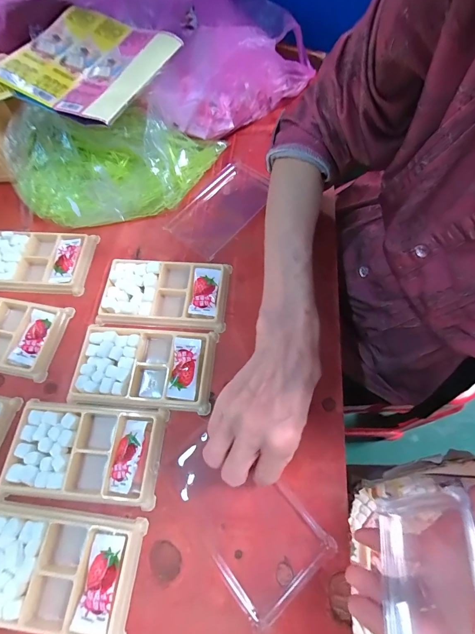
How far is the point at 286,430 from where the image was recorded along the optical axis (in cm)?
21.2

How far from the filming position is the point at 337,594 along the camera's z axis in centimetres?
23.7

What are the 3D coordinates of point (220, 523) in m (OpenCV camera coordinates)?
(-0.014, 0.168, 0.259)

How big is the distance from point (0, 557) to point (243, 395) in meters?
0.231

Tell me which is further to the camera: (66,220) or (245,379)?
(66,220)

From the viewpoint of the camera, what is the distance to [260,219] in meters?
0.358

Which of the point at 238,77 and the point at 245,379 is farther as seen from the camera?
the point at 238,77

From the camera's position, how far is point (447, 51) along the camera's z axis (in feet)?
0.586

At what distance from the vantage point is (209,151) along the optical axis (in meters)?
0.404

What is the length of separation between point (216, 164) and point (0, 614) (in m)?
0.482

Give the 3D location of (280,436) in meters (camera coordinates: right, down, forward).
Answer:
(0.029, 0.080, 0.210)

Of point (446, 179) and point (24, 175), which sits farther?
point (24, 175)

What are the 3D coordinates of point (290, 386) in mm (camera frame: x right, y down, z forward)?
(39, 50, 226)

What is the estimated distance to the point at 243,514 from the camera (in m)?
0.261

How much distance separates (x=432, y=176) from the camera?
23.5 cm

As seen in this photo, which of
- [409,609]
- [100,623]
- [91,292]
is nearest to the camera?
[409,609]

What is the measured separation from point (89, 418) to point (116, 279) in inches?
5.63

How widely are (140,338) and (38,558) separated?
18.8 centimetres

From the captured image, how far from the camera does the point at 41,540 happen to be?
255mm

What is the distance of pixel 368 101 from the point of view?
0.229m

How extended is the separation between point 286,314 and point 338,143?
167 millimetres

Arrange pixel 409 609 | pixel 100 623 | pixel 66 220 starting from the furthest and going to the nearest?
pixel 66 220 > pixel 100 623 > pixel 409 609

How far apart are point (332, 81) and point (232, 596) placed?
16.11 inches
